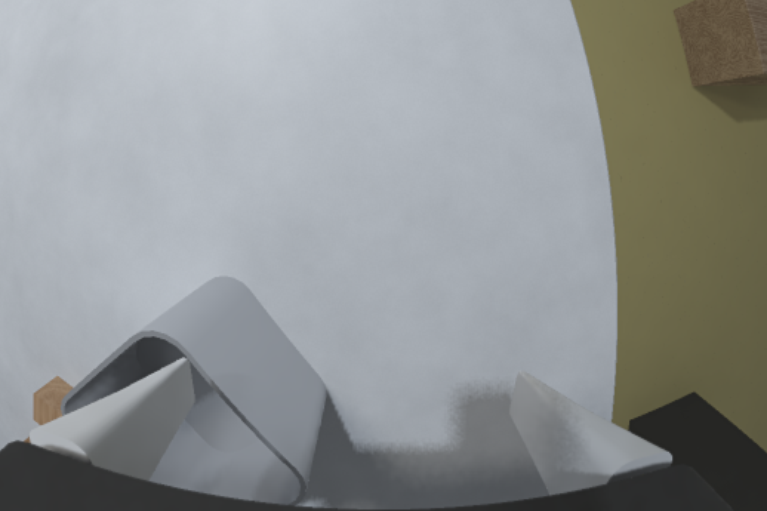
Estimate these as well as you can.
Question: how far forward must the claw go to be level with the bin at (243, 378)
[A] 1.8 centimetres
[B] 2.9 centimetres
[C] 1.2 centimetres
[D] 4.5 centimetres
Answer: [B]

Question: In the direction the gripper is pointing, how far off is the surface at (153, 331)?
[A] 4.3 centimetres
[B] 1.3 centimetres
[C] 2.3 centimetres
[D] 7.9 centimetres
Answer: [B]

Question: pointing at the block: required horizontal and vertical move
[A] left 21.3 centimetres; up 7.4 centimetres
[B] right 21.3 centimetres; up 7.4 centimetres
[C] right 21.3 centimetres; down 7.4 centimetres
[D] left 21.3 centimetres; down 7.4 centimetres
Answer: [D]

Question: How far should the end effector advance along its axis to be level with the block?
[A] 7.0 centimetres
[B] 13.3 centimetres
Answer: [A]

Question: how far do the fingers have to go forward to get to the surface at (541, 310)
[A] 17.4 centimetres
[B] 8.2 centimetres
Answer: [B]

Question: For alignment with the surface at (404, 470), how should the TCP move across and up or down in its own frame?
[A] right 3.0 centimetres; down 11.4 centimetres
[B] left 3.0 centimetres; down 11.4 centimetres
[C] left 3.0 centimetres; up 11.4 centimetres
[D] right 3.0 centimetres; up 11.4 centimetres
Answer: [A]

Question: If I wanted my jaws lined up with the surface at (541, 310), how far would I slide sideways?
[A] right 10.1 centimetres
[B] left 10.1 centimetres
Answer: [A]

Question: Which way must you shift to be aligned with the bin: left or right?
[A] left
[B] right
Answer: [A]

